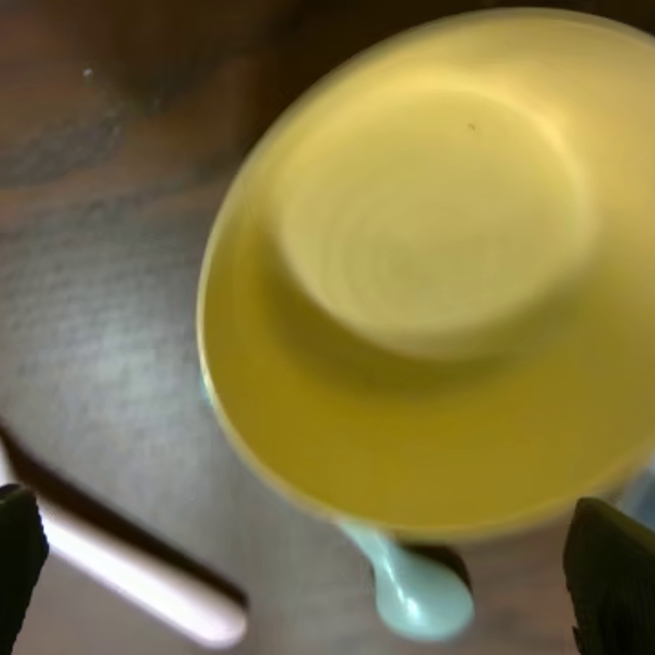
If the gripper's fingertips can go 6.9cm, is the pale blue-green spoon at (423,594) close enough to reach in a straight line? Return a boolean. false
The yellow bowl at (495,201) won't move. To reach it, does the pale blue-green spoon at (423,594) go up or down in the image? up
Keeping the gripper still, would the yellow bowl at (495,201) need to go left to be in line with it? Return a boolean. true
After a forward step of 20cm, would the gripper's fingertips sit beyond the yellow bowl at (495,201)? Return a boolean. true
